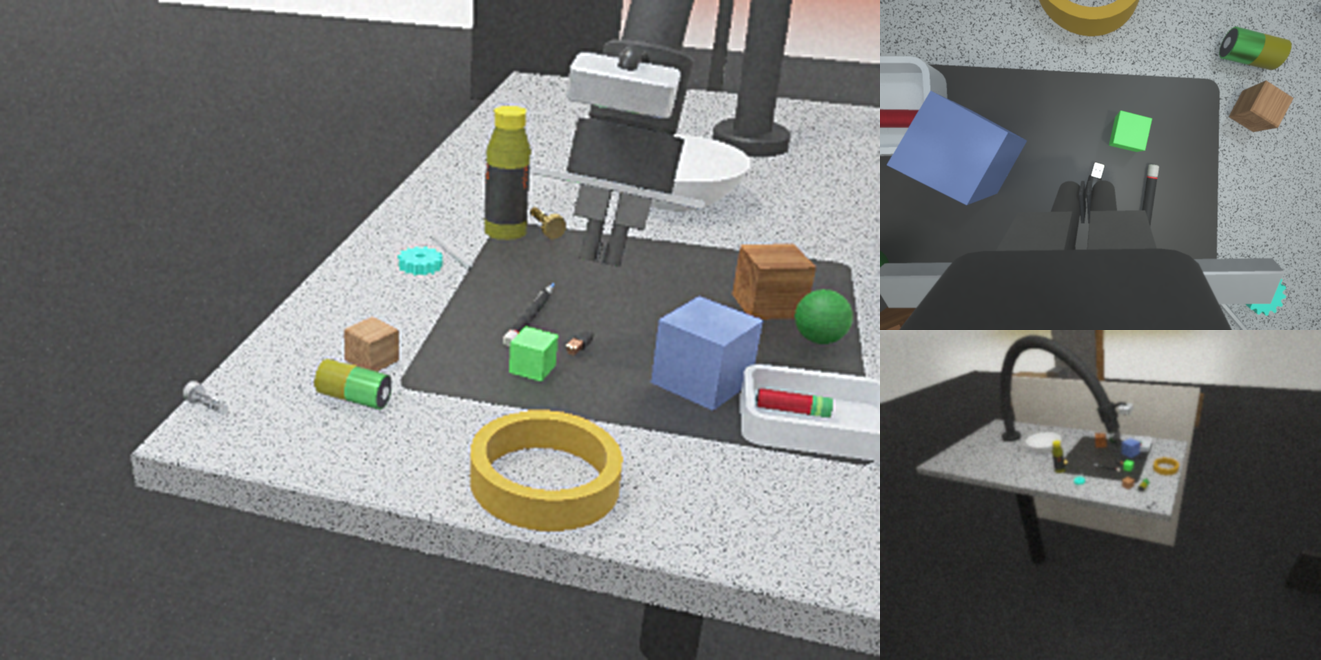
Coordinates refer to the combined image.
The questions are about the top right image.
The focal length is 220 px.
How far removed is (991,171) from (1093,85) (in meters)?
0.113

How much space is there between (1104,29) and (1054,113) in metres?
0.085

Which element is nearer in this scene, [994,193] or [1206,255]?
[994,193]

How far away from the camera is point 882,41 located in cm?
18.2

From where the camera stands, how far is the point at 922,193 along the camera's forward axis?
0.186m

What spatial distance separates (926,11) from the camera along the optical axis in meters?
0.185

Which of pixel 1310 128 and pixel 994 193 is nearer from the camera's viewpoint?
pixel 994 193

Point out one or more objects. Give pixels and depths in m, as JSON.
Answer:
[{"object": "block", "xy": [1130, 131], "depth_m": 0.176}, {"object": "plug", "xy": [1095, 175], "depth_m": 0.191}, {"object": "pen", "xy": [1150, 190], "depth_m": 0.196}, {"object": "cube", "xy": [957, 150], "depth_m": 0.139}, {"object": "battery", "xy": [896, 117], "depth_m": 0.168}]

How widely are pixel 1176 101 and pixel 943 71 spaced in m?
0.205

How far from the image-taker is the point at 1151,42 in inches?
8.05

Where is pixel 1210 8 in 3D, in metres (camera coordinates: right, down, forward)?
(0.105, -0.149, 0.210)

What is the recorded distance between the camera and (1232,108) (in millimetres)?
213

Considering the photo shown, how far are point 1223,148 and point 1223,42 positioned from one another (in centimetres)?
9.8

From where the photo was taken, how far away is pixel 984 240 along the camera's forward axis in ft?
0.628

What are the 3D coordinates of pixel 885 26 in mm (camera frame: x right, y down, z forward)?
(-177, -115, 182)

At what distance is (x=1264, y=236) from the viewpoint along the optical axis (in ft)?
0.715

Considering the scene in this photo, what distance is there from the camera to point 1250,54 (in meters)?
0.192
